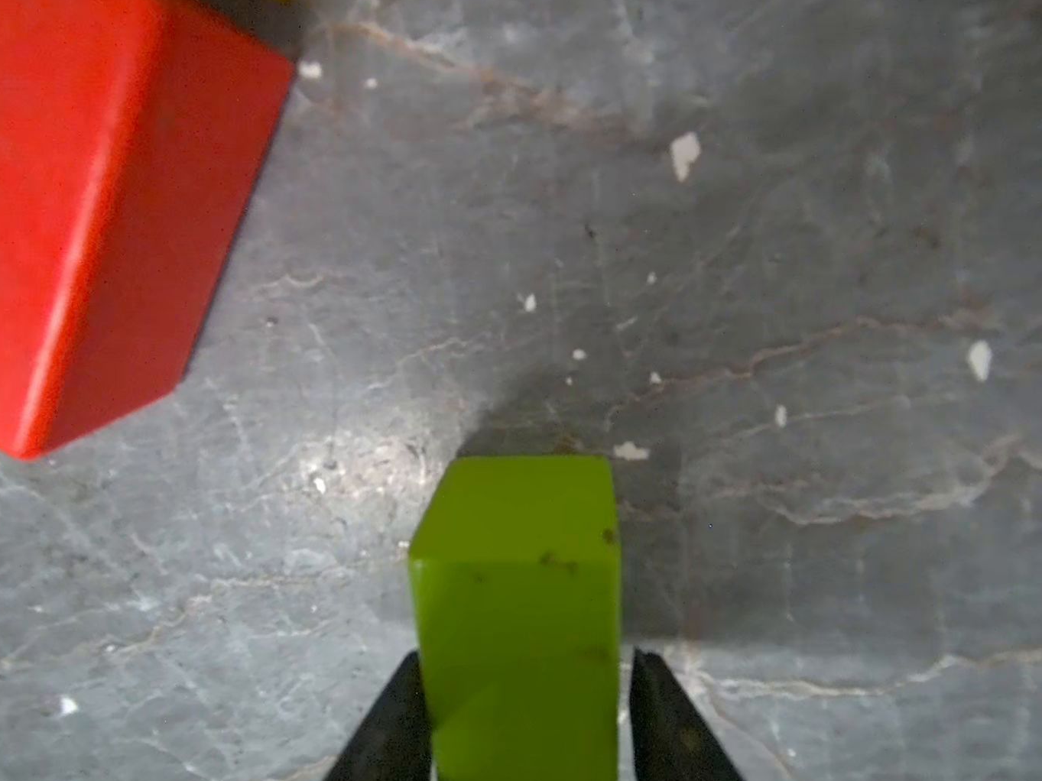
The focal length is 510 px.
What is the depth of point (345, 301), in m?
0.090
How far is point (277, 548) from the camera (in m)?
0.107
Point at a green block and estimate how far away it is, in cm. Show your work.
Position in the image: (513, 555)
Endpoints: (420, 648), (618, 648)
Size in pixels = 618 - 420 = 198 px
Real size ~ 2.9 cm
Depth = focal length * real size / size in pixels = 510 * 2.9 / 198 = 7.5 cm
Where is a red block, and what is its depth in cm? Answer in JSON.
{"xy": [64, 108], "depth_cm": 5.6}
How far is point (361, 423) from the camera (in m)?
0.097
